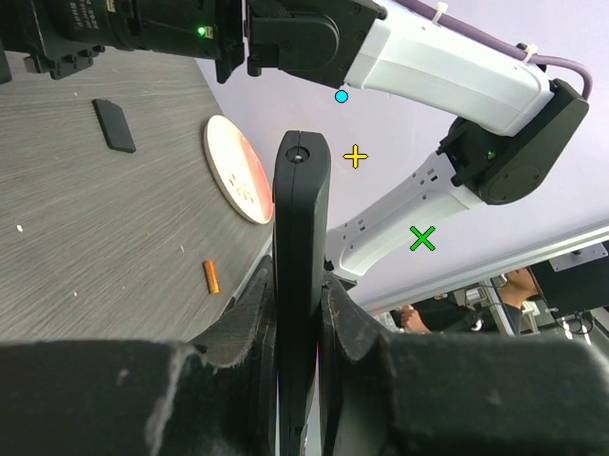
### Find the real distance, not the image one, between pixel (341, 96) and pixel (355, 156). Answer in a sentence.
The direct distance between pixel (341, 96) and pixel (355, 156) works out to 122 millimetres.

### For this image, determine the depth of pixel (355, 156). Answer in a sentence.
Along the camera's viewing axis, pixel (355, 156) is 775 millimetres out.

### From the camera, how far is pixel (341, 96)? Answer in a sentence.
Seen from the camera, pixel (341, 96) lies at a depth of 735 millimetres.

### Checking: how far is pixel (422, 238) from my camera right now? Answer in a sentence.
The distance from the camera to pixel (422, 238) is 814 millimetres.

